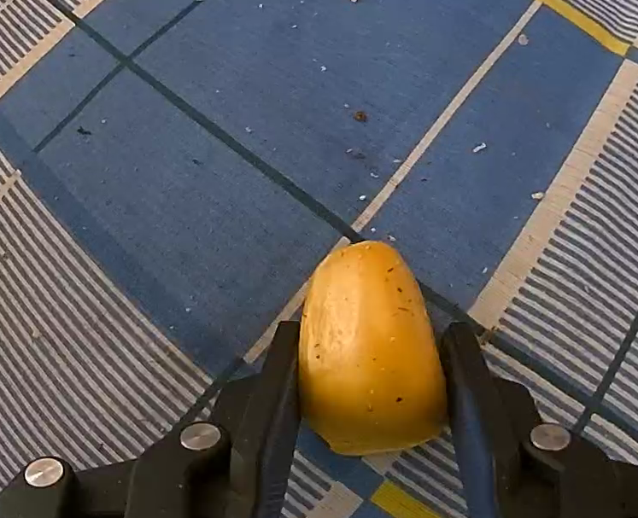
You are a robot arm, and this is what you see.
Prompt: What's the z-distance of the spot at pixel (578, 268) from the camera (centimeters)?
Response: 12.8 cm.

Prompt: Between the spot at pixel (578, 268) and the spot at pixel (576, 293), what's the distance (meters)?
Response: 0.007 m.

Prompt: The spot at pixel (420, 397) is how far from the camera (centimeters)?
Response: 10.1 cm.

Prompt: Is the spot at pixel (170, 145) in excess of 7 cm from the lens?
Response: Yes.

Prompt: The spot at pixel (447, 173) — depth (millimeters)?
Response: 139 mm.

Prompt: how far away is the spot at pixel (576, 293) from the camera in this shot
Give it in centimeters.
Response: 12.6 cm.

